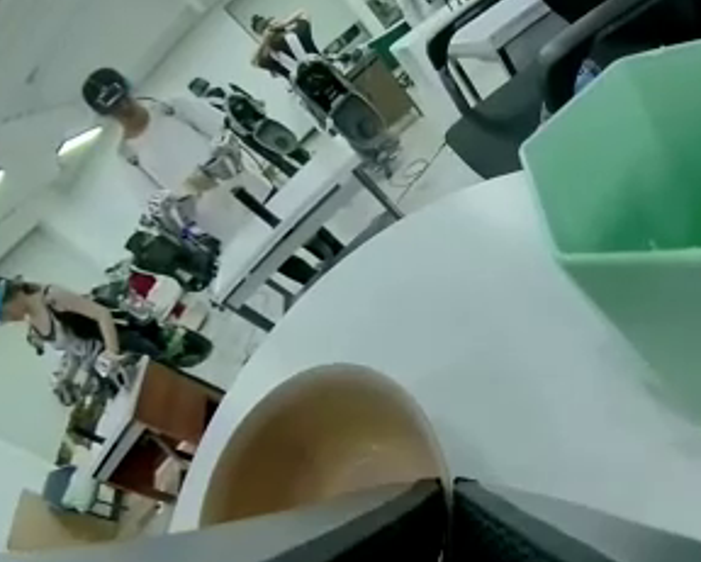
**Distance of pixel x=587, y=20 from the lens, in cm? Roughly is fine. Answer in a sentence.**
Along the camera's viewing axis, pixel x=587, y=20 is 31 cm out.

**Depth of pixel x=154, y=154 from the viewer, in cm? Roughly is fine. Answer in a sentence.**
Pixel x=154, y=154 lies at roughly 153 cm from the camera.

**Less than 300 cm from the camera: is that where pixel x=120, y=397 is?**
Yes

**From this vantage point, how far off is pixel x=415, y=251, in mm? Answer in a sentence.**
The depth of pixel x=415, y=251 is 250 mm.

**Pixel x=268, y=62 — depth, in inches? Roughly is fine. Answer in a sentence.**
The depth of pixel x=268, y=62 is 104 in.

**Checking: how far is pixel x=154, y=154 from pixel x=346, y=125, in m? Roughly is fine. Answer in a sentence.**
The straight-line distance between pixel x=154, y=154 and pixel x=346, y=125 is 1.62 m.

